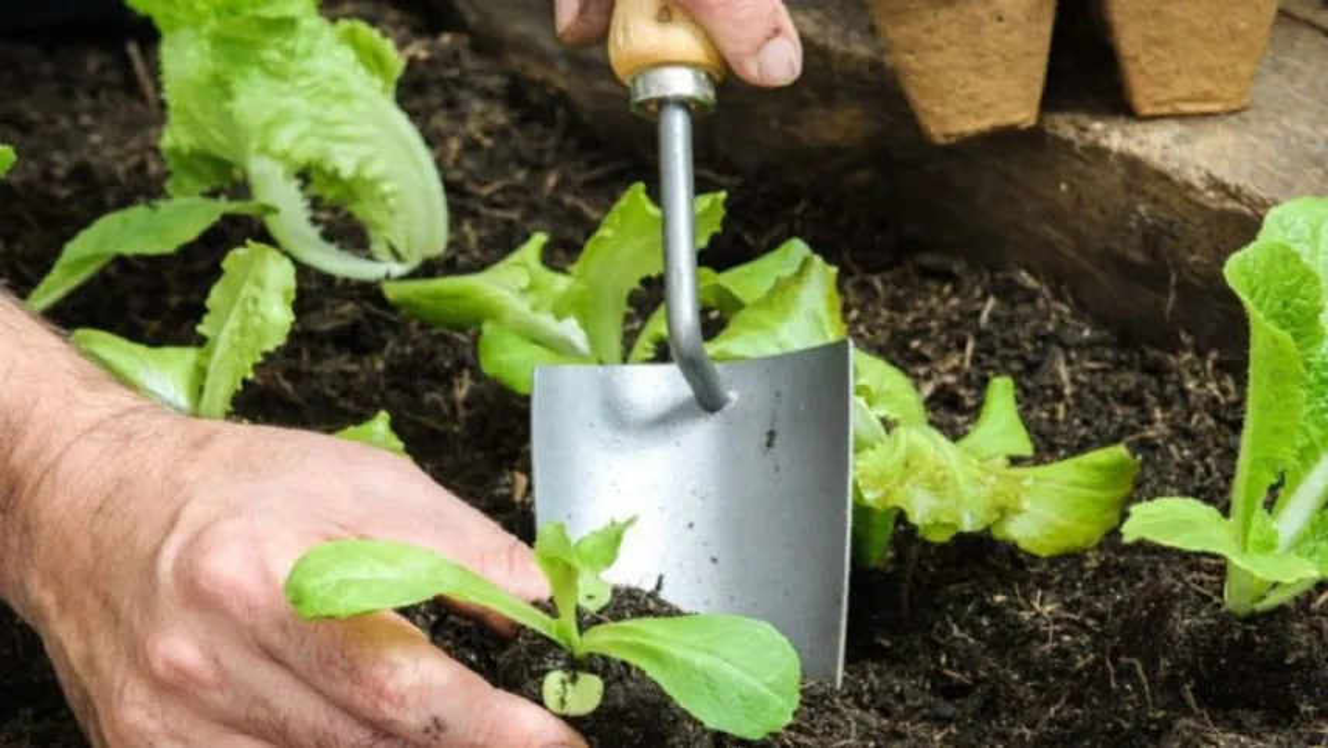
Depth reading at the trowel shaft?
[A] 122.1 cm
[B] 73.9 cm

[B] 73.9 cm

